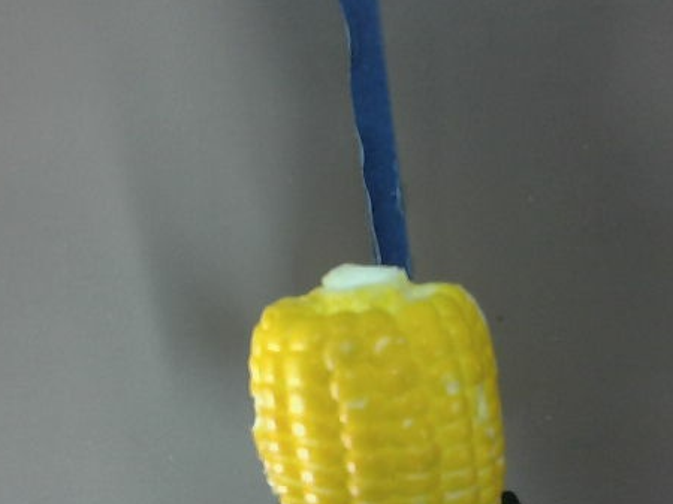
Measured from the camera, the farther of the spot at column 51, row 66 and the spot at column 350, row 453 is the spot at column 51, row 66.
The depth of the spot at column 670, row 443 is 7.5 inches.
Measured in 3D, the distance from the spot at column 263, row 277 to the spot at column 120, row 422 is 2.4 inches.
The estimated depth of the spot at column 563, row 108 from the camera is 7.0 inches.
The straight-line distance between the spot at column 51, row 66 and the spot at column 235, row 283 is 2.9 inches.
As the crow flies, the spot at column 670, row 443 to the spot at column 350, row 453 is 4.4 inches.
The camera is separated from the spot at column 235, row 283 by 7.5 inches.
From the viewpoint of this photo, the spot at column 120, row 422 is 7.8 inches away.
